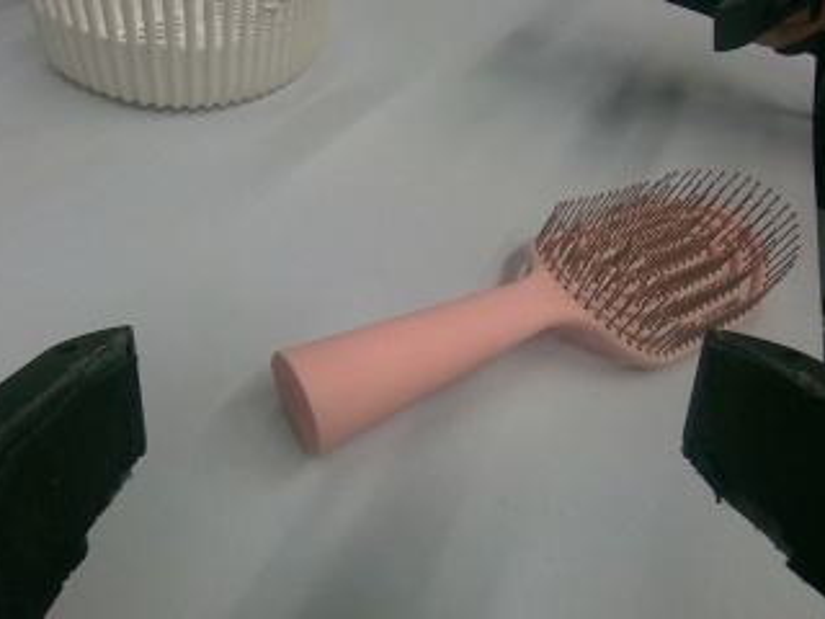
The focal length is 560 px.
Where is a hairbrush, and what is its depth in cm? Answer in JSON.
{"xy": [537, 315], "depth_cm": 19.1}
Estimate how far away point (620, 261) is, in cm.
22.6
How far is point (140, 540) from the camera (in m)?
0.143
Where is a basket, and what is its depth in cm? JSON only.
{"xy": [184, 45], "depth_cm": 23.2}
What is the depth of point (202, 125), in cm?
25.9
